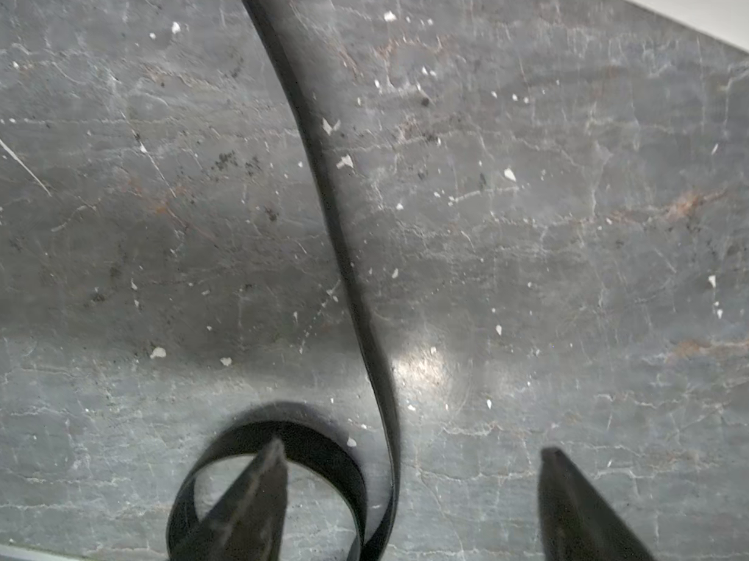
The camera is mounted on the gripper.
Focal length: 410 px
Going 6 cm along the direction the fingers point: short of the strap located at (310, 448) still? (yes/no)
Yes.

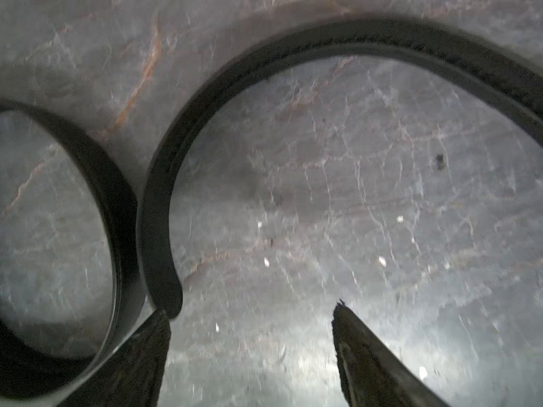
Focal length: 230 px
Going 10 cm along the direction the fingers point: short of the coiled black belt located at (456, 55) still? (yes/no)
No.

